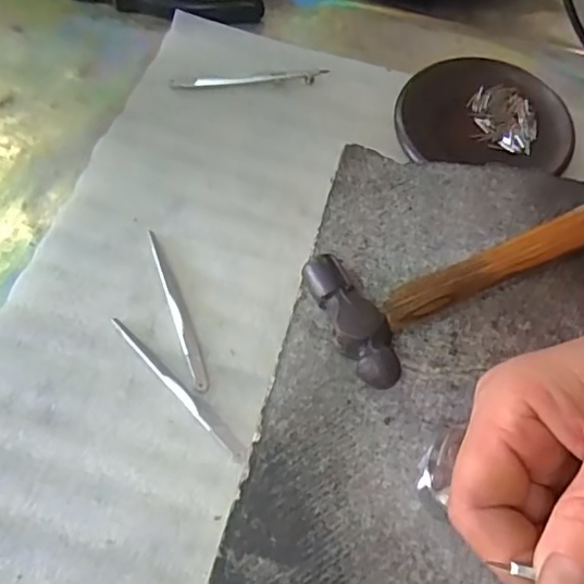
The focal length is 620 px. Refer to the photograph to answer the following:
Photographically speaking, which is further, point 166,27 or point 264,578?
point 166,27

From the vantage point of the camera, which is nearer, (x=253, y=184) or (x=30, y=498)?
(x=30, y=498)

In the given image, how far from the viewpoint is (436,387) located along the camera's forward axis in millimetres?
273

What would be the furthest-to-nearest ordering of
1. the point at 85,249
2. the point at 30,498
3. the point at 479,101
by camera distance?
1. the point at 479,101
2. the point at 85,249
3. the point at 30,498

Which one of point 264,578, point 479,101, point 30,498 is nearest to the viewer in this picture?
point 264,578

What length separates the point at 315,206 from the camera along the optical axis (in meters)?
0.381

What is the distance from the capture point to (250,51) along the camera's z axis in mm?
438

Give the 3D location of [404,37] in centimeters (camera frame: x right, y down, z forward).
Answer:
(8.4, -19.1, 45.9)

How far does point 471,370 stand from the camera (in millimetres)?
277

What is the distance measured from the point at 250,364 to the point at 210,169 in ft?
0.431

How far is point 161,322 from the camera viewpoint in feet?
1.129

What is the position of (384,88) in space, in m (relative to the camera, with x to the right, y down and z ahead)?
(0.064, -0.142, 0.427)

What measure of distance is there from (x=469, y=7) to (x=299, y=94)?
17.0 cm

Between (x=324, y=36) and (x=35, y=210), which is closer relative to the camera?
(x=35, y=210)

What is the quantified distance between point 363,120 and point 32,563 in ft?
1.044

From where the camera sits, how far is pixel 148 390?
32.4 cm

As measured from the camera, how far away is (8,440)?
30.9cm

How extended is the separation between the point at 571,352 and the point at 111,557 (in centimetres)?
21.9

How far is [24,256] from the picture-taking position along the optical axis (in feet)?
1.182

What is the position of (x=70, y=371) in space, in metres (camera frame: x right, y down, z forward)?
(-0.115, 0.041, 0.328)

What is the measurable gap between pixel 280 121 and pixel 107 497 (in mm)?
252

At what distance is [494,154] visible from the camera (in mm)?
403

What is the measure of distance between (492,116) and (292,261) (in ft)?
0.578
